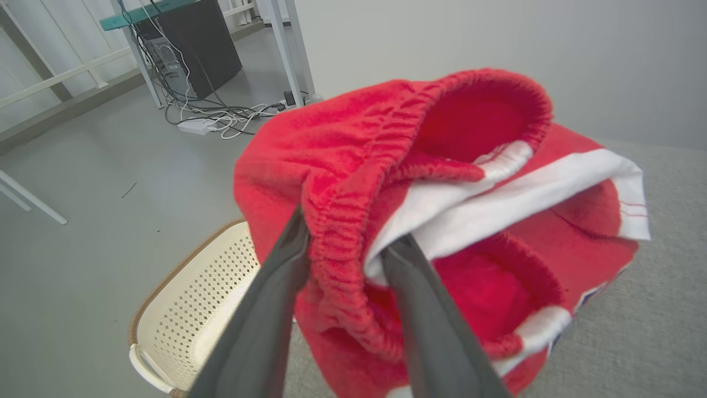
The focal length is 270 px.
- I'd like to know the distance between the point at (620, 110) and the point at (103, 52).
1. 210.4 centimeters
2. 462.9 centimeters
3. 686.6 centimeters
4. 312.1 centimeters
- 4.
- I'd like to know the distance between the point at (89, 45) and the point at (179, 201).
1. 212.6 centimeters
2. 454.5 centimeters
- 1.
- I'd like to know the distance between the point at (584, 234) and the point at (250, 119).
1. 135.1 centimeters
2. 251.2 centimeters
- 1.
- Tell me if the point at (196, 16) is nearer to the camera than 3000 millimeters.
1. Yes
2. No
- 1.
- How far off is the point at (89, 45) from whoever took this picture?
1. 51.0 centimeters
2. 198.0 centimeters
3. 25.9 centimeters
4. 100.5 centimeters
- 2.
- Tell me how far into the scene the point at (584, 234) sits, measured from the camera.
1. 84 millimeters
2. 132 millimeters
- 2.
